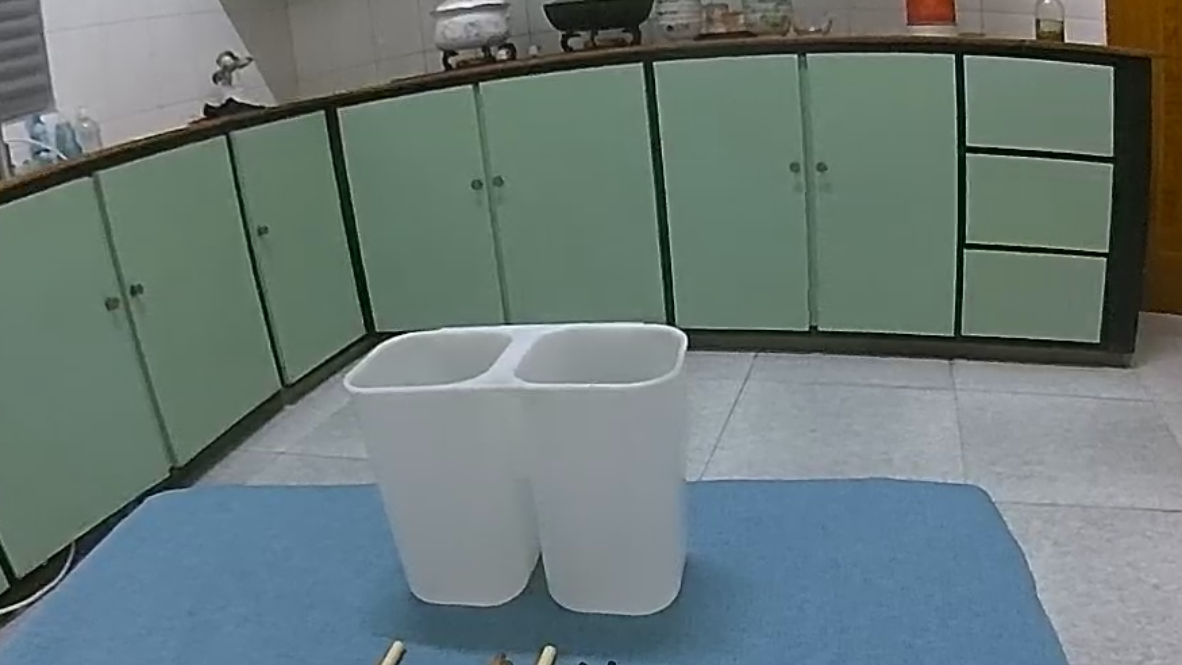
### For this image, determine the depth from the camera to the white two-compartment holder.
~36.6 centimeters.

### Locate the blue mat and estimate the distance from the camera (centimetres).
column 854, row 615, 37.5 centimeters

